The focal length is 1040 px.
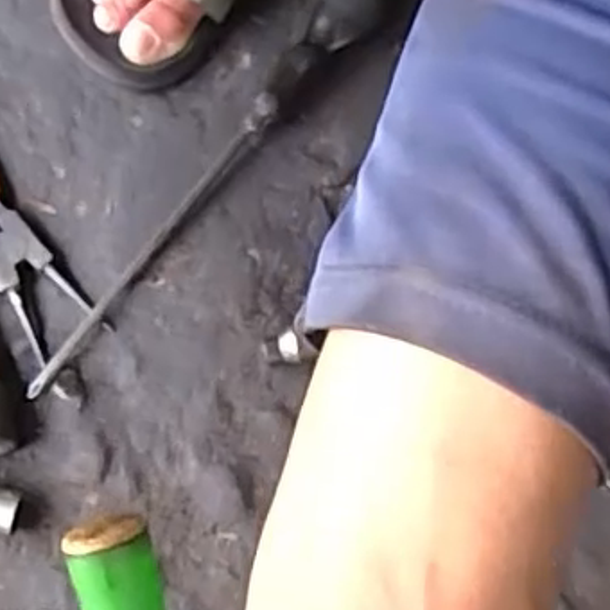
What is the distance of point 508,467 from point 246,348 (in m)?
0.352

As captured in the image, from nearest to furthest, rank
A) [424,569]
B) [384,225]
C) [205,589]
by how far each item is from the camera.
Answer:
[424,569] < [384,225] < [205,589]

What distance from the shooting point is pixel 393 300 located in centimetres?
22.3

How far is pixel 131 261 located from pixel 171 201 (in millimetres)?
40

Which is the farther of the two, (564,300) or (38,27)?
(38,27)

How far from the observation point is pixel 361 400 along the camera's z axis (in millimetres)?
224

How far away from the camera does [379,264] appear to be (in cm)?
23.3

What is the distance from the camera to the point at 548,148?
232 millimetres

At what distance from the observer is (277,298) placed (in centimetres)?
56.4

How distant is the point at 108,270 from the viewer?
55.8 centimetres

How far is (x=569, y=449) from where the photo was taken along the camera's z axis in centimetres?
21.7

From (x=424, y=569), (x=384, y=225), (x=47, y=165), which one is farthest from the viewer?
(x=47, y=165)

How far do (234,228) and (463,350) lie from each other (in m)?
0.367

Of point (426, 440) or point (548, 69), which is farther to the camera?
point (548, 69)

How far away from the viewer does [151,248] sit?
561mm

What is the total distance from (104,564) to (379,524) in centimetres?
22.2

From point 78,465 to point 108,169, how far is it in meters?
0.164

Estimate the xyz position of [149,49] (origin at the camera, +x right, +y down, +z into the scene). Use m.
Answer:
(-0.087, -0.144, 0.576)

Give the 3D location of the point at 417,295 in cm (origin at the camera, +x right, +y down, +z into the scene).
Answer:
(2.3, -0.2, 22.1)

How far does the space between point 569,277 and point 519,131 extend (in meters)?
0.036

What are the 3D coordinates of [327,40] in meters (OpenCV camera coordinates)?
(0.013, -0.150, 0.585)

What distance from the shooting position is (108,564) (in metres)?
0.400

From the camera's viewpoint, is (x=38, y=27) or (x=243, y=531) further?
(x=38, y=27)
